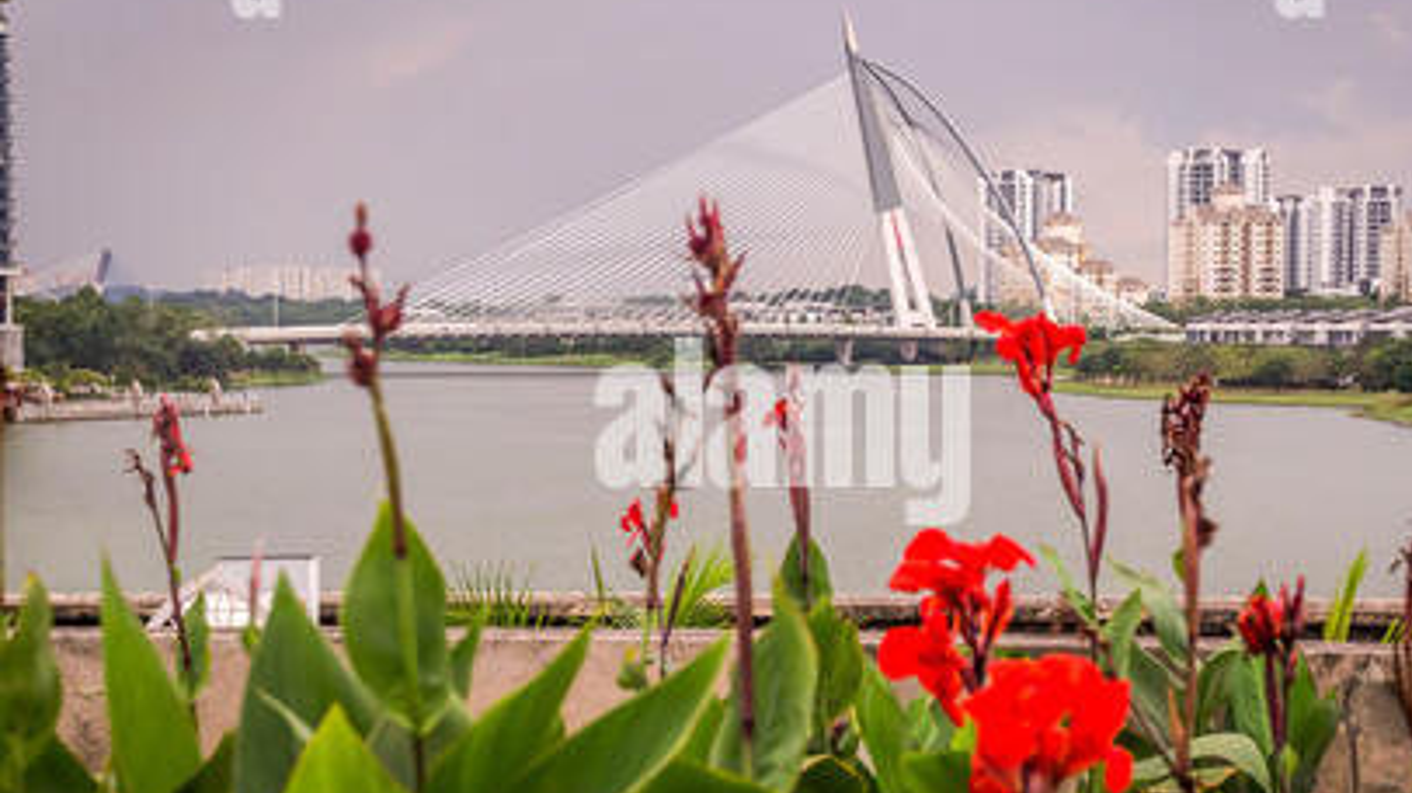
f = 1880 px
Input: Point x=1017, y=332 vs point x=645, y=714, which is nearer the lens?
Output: It looks like point x=645, y=714 is nearer.
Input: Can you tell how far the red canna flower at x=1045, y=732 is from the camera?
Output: The depth is 1.4 m.
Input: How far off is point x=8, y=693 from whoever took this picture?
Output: Close to 1.6 m.
